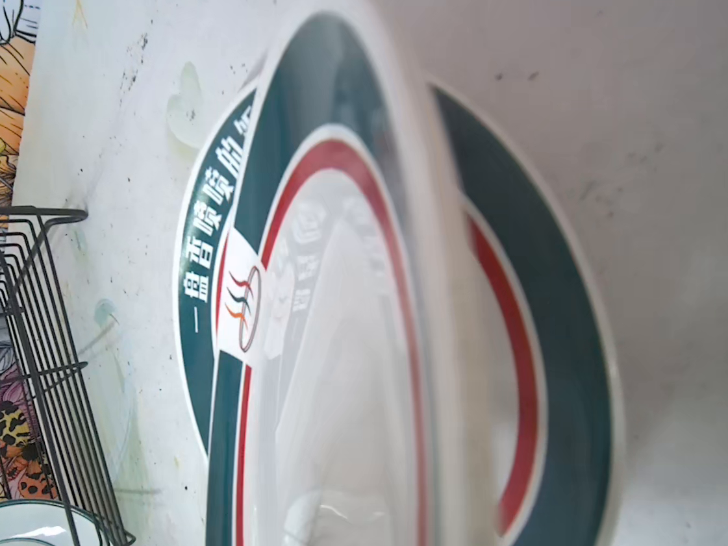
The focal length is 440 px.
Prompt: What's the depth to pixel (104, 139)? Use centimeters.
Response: approximately 27.0 cm

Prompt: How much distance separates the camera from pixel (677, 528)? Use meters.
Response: approximately 0.093 m

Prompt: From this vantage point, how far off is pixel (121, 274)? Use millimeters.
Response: approximately 282 mm

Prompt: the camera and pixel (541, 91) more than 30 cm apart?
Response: no

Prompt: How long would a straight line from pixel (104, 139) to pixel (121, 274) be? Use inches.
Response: approximately 3.1 in

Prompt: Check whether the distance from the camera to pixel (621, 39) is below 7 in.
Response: yes

